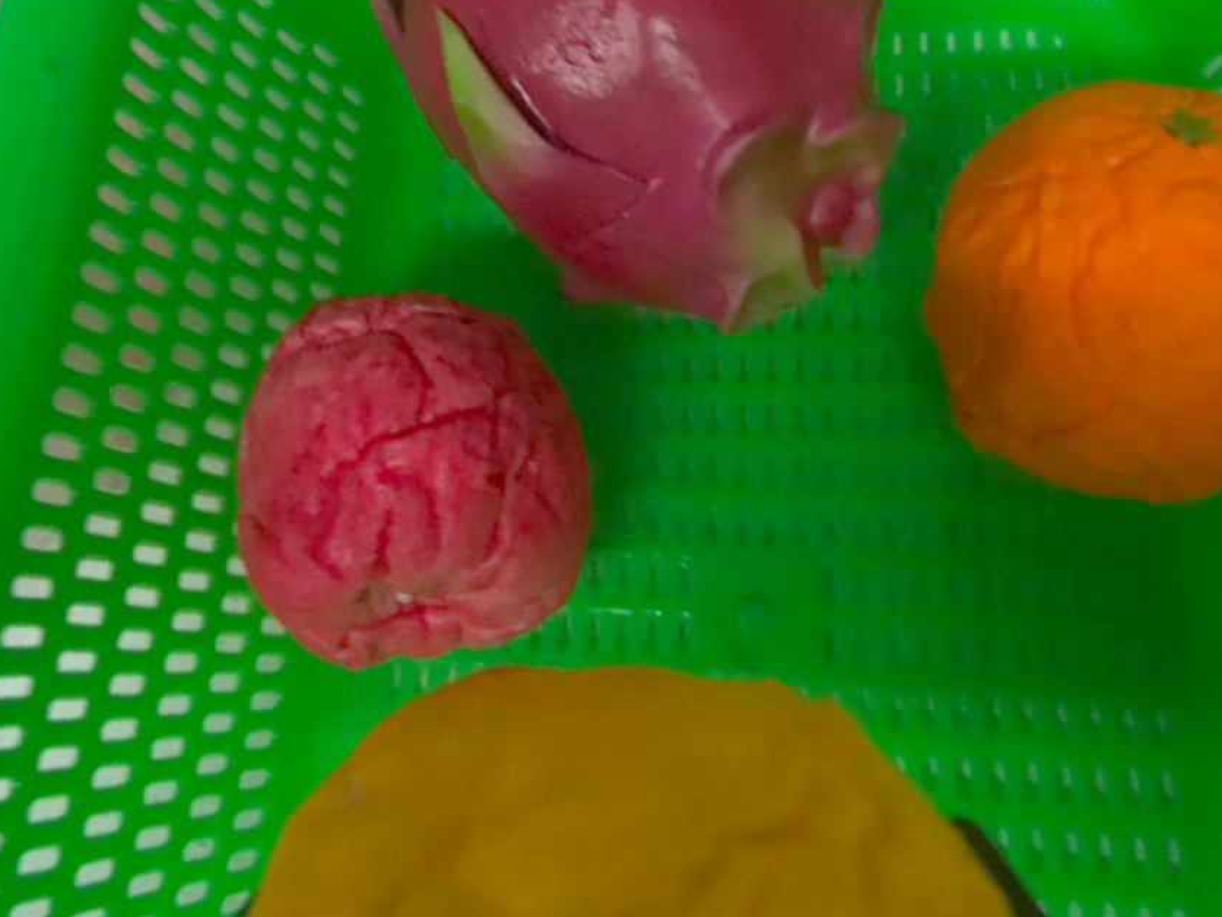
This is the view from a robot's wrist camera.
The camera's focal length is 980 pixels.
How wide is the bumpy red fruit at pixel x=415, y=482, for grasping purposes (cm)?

Approximately 6 cm.

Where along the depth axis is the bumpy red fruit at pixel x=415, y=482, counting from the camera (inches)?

7 in.

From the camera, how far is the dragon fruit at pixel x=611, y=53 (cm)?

Around 17 cm.

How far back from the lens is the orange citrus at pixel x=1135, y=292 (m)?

The camera is 0.16 m from the orange citrus at pixel x=1135, y=292.

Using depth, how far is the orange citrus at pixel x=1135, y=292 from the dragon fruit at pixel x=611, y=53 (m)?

I get 0.10 m.

